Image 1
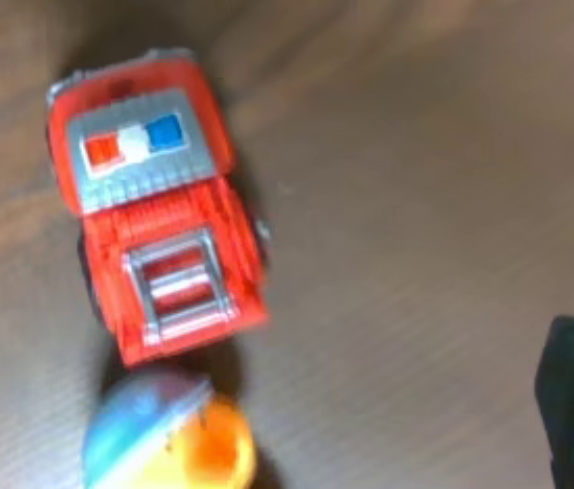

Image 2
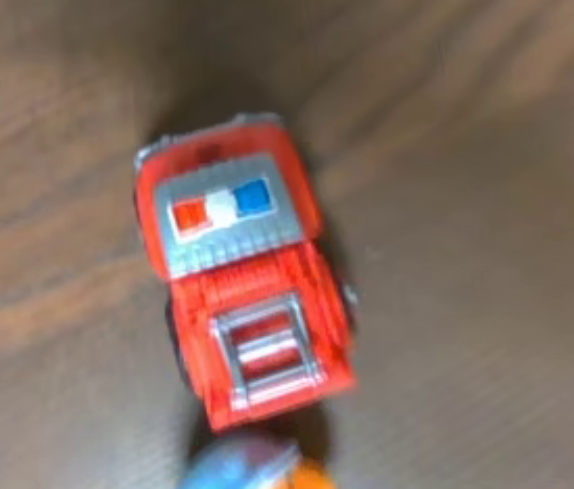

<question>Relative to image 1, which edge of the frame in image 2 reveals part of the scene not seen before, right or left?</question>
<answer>left</answer>
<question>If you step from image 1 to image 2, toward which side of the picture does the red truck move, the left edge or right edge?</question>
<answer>right edge</answer>
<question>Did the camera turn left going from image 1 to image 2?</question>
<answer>yes</answer>
